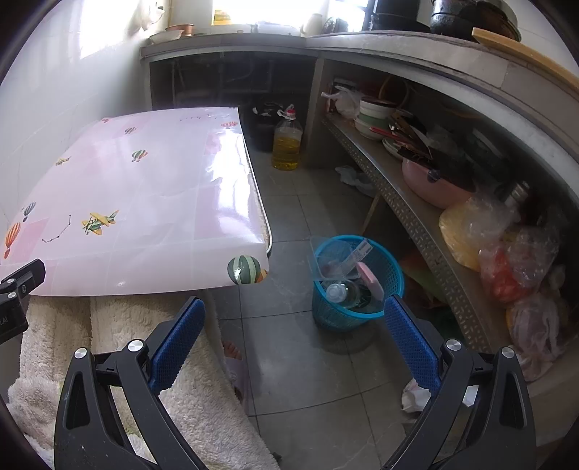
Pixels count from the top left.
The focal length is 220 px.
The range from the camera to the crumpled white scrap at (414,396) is 440 millimetres.
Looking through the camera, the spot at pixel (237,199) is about 260 millimetres away.
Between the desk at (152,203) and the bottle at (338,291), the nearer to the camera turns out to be the desk.
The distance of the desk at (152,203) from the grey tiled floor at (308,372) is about 547 millimetres.
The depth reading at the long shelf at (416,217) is 480 millimetres.
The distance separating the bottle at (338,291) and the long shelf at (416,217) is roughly 264 millimetres.
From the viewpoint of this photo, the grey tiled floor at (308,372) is 522 millimetres away.
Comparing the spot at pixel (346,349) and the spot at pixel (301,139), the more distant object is the spot at pixel (301,139).
